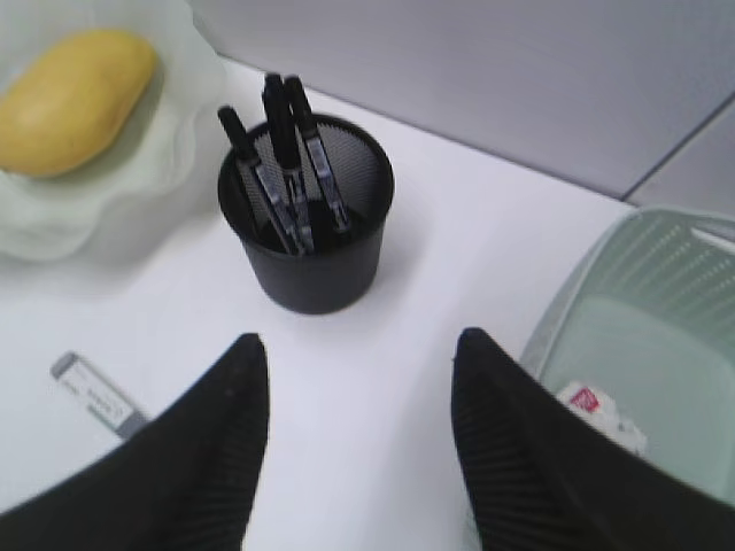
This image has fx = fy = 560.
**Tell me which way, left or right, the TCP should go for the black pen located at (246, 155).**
I'd say left.

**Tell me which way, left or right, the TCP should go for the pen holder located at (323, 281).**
I'd say left.

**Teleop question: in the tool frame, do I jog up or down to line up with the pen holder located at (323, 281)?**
It's down.

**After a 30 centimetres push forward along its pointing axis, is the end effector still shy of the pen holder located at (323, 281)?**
no

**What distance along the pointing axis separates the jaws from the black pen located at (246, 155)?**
15.9 centimetres.

